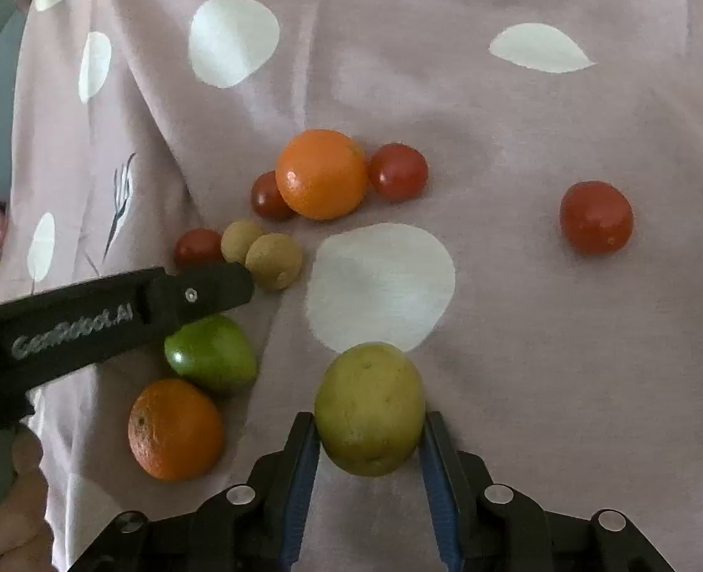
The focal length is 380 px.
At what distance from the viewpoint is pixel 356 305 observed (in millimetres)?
160

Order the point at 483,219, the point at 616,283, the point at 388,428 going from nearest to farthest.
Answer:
the point at 388,428 < the point at 616,283 < the point at 483,219

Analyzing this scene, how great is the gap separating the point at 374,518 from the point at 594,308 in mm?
109

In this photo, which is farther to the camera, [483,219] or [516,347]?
[483,219]

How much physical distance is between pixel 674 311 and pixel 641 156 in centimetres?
7.6

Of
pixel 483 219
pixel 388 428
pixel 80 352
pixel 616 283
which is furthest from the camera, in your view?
pixel 483 219

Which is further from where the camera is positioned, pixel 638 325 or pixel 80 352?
pixel 638 325

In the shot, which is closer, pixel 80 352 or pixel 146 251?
pixel 80 352

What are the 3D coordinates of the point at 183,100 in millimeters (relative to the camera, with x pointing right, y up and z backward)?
(-105, 118, -205)

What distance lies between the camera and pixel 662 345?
103 mm

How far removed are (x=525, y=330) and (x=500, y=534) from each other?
82 millimetres

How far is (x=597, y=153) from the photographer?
14.8cm

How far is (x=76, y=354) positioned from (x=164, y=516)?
10.6 cm

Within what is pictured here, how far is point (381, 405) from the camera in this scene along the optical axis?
0.326ft

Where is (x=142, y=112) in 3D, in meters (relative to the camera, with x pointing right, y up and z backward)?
(-0.136, 0.115, -0.206)

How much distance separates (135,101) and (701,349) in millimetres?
325

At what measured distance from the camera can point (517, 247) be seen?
149mm

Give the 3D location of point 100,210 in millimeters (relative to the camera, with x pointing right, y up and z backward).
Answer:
(-193, 62, -247)

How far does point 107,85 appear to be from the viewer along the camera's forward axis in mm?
236

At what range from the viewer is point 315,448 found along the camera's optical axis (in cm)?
10.1

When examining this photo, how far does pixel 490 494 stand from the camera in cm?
7.1

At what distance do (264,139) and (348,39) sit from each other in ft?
0.268

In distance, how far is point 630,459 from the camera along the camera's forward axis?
8.9cm
